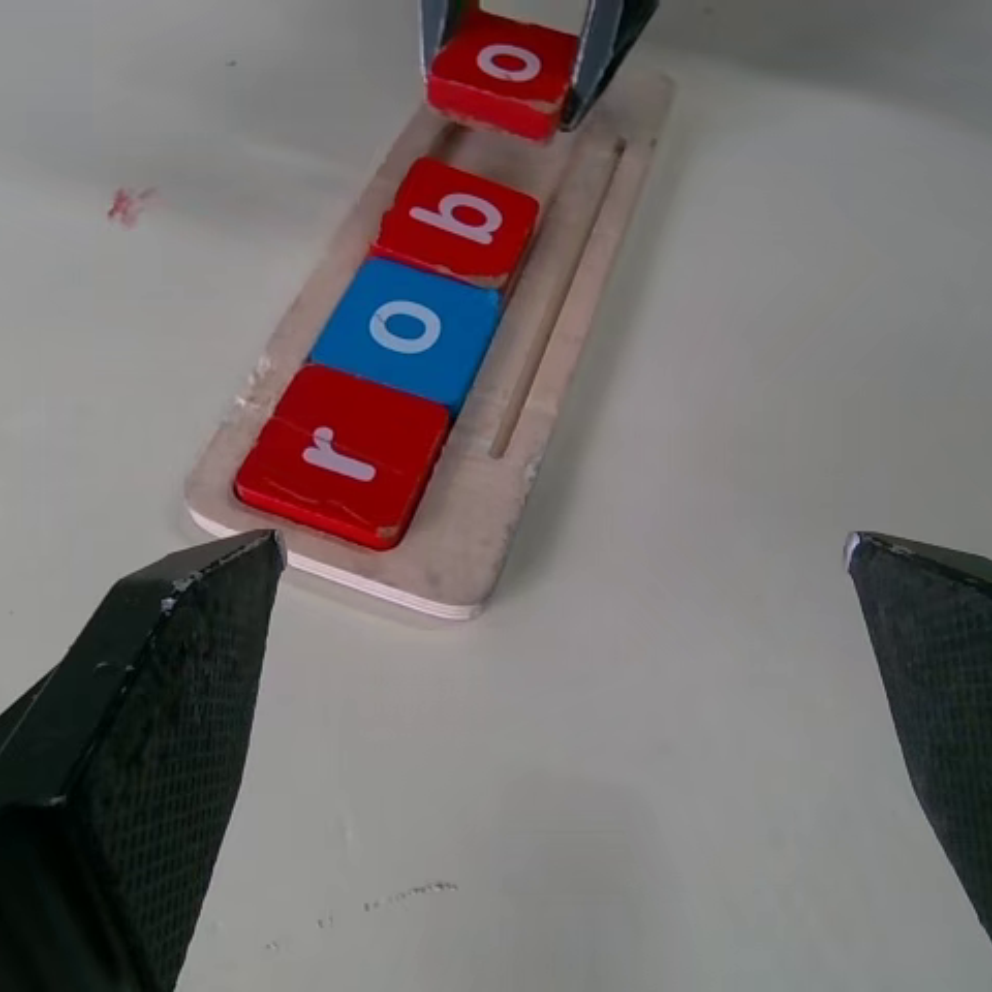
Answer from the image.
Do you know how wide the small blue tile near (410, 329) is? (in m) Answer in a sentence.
For the small blue tile near (410, 329), the width is 0.031 m.
